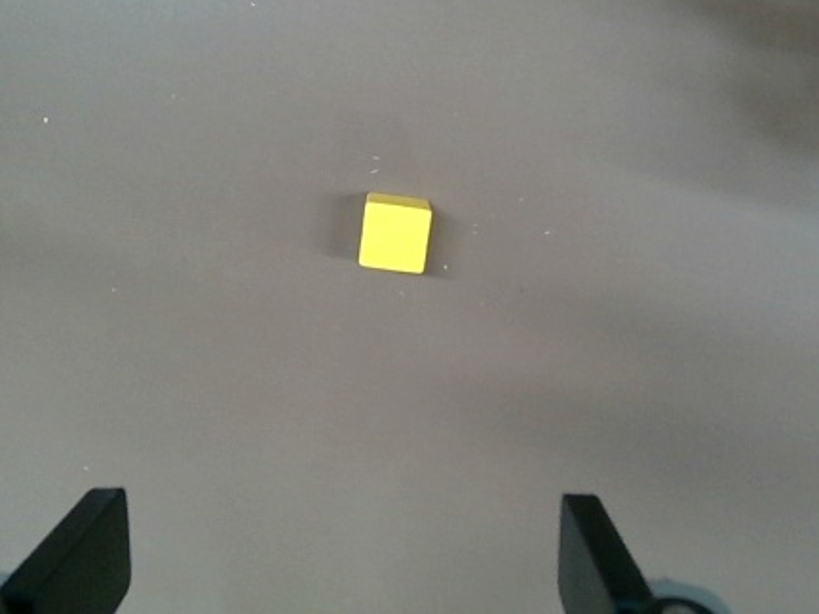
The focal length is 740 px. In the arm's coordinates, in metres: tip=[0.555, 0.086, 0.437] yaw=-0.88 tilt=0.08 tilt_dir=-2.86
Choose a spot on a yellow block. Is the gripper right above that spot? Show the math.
Yellow block: pixel (398, 221)
Spot straight below the gripper: (396, 225)
Gap right in the picture ≈ 0.001 m
Gap up in the picture ≈ 0.002 m
Picture right, in the arm's axes = (cos(yaw), sin(yaw)) = (cos(-0.88), sin(-0.88)) = (0.637, -0.771)
Picture up, in the arm's axes = (-sin(yaw), cos(yaw)) = (0.771, 0.637)
Move = gap right × picture right + gap up × picture up = 0.001 × (0.637, -0.771) + 0.002 × (0.771, 0.637) = (0.002, 0.001) m
New position = tip + move = (0.555, 0.086) + (0.002, 0.001) = (0.557, 0.087) m
Length of the move = √(0.002² + 0.001²) = 0.002 m
Lined up (within 0.02 m)? 0.002 < 0.02, so yes
